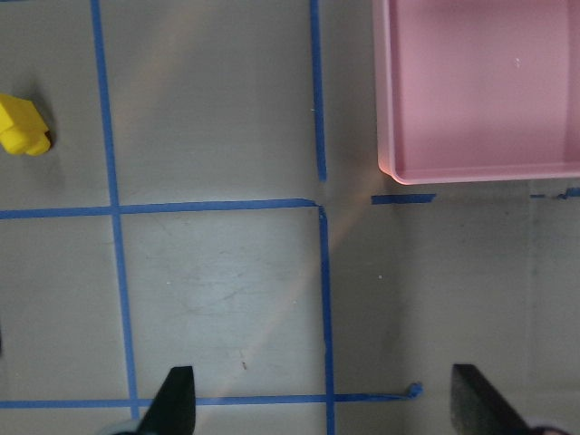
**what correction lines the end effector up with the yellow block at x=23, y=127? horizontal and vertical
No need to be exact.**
29 cm to the left, then 12 cm up

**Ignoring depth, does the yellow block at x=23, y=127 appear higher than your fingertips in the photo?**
Yes

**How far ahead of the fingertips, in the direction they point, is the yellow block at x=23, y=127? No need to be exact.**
Around 28 cm

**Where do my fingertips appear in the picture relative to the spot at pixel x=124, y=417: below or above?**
Above

